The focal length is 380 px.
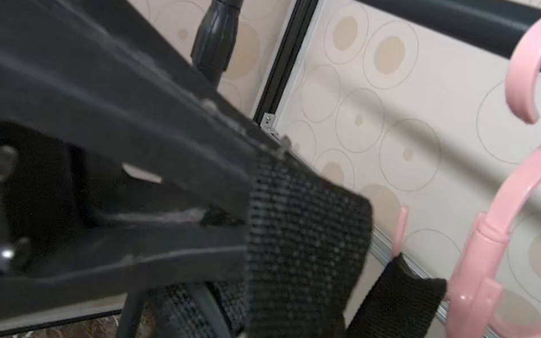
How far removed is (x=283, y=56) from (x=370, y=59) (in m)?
0.20

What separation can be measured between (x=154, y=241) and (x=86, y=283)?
16 mm

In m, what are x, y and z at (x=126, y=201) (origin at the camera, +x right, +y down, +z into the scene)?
(-0.037, 0.008, 0.101)

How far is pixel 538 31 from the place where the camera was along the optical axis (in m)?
0.12

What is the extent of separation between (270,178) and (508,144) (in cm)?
49.3

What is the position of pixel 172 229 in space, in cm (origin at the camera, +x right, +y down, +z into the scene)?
(-2.2, 1.3, 8.9)

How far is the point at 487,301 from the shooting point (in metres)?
0.14

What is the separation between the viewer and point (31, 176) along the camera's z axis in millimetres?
76

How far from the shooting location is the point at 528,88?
11.9 cm

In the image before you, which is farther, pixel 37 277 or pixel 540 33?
pixel 540 33

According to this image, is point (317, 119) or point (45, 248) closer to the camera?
point (45, 248)

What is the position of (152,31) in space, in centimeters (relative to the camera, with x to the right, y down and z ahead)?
(-2.5, -2.7, 8.2)

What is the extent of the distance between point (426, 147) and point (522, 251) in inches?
6.90

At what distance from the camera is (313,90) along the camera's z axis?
0.73 m

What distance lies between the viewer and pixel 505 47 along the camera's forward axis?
0.447 ft

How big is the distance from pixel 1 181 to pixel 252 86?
73.4 centimetres

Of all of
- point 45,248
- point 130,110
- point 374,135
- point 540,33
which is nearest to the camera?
point 130,110

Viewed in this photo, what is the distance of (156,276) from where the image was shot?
85 millimetres

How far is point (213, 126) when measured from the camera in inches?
2.82

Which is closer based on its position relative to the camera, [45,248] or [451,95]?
[45,248]

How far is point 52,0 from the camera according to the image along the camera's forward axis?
0.07 m

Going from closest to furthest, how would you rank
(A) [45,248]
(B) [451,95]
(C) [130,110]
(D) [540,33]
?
(C) [130,110] < (A) [45,248] < (D) [540,33] < (B) [451,95]
